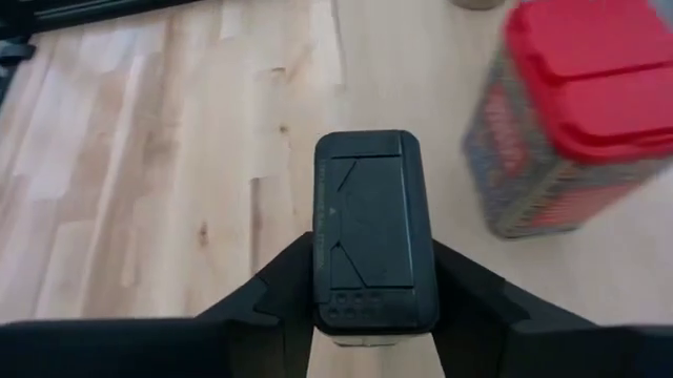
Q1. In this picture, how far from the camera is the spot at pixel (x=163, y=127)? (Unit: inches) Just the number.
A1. 16.6

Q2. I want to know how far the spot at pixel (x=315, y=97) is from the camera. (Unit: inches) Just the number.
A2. 16.1

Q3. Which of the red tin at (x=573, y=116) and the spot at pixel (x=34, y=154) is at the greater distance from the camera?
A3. spot at pixel (x=34, y=154)

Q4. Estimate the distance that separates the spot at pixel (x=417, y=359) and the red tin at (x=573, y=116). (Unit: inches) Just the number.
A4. 9.5

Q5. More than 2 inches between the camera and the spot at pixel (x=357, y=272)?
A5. yes

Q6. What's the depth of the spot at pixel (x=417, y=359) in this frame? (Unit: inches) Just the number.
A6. 10.9

